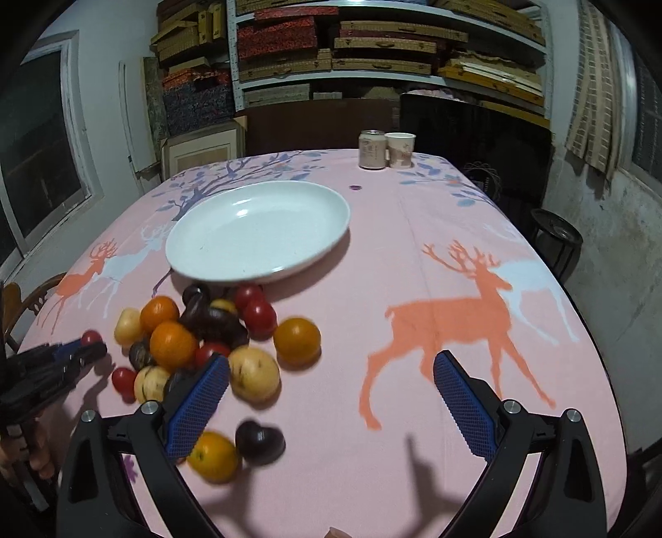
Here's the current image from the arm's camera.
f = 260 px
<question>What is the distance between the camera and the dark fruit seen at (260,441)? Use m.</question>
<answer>Approx. 0.133 metres.</answer>
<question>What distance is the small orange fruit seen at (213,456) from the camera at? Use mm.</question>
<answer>Approx. 115 millimetres.</answer>
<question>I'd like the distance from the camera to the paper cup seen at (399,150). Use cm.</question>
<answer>Approx. 52.2 centimetres.</answer>
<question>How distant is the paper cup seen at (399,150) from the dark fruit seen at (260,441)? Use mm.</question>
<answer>Approx. 597 millimetres.</answer>
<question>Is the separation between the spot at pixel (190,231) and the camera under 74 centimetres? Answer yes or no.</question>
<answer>Yes.</answer>
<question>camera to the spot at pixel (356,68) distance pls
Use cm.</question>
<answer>Approx. 99.4 centimetres.</answer>
